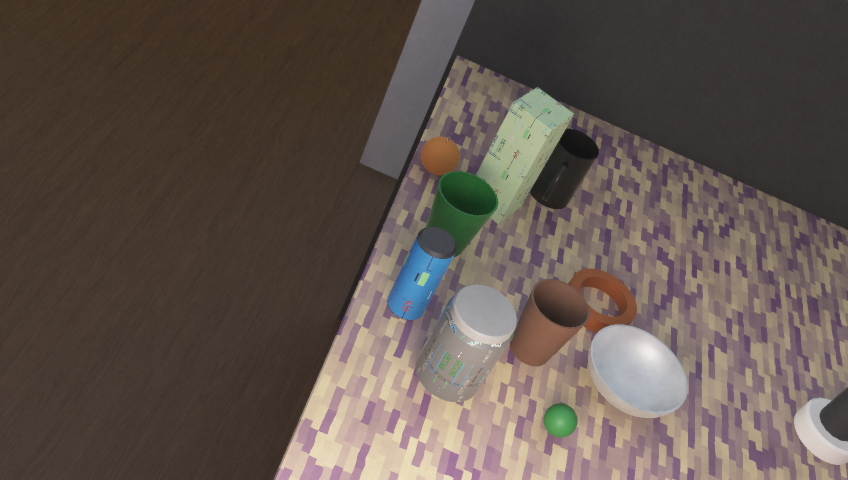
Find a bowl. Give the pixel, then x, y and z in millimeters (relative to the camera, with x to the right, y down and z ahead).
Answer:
[636, 372], at (300, 187, 1274)

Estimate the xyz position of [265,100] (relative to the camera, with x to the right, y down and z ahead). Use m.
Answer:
(-0.483, -0.425, 2.746)

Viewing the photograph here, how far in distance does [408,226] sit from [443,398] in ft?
0.996

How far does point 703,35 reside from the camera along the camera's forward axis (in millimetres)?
1566

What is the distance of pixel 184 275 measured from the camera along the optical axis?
2.188 m

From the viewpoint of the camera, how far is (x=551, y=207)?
1472 millimetres

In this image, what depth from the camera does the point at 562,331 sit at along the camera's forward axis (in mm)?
1151

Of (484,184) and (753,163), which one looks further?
(753,163)

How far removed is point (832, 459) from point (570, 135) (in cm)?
61.5

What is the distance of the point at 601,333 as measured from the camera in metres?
1.247

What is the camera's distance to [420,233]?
112.9 centimetres

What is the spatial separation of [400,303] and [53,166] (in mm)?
1455

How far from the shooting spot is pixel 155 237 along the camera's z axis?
223.9cm

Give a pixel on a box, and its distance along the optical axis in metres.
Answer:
(522, 149), 1.313 metres

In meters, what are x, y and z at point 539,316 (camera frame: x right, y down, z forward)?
(0.148, 0.098, 1.152)

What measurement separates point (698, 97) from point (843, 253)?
0.401 metres

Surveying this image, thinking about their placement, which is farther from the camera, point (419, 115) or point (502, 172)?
point (419, 115)

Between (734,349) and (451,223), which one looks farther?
(734,349)

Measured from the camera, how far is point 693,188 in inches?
65.25
